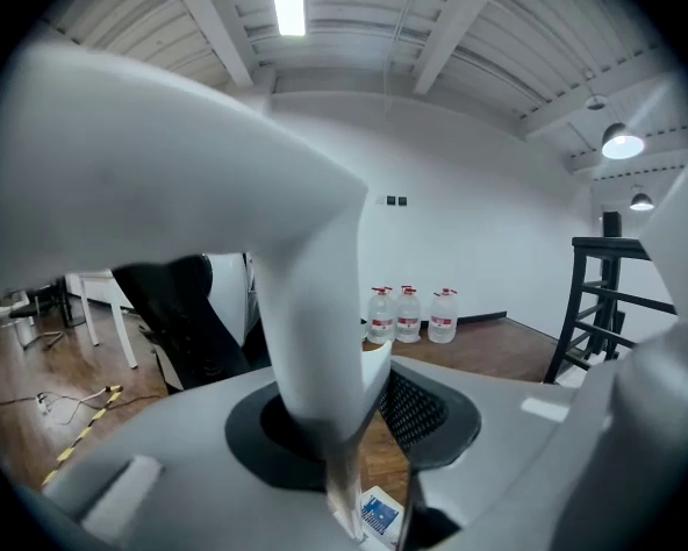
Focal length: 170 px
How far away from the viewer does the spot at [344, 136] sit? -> 148.6 cm
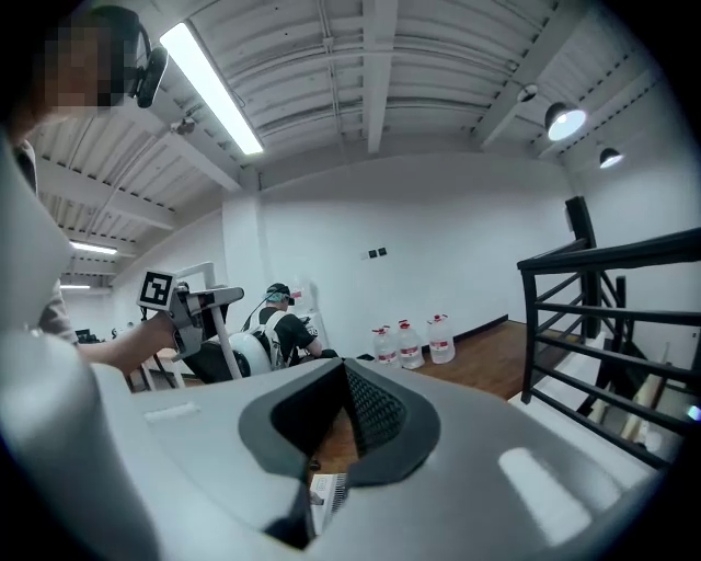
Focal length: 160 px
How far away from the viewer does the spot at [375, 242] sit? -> 195.7 cm
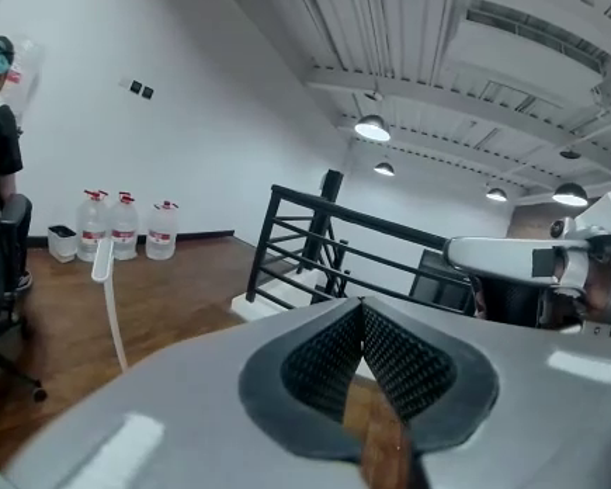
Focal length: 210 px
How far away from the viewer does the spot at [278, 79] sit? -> 243.0 cm
